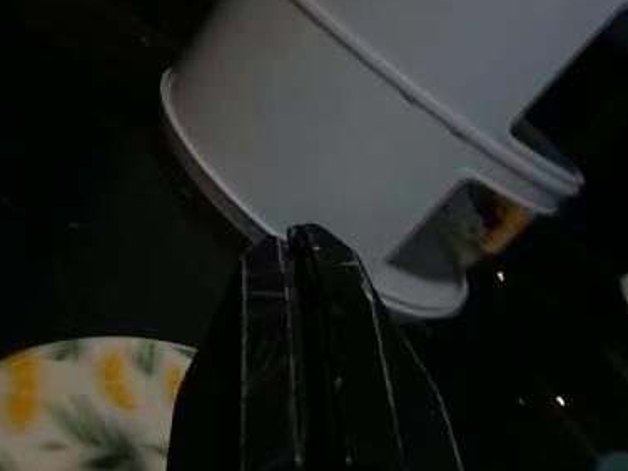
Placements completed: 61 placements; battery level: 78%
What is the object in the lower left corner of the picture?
It is a round, pale object resembling a plate, with a yellow and green printed pattern.
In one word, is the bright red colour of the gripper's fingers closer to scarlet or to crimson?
Black
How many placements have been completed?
A total of 61 placements have been completed.
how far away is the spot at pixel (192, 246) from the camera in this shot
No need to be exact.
It's about 32 cm away.
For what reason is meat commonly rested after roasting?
Resting allows the juices to redistribute, so that less liquid is lost when the meat is carved.
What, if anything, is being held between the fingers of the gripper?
Nothing visible
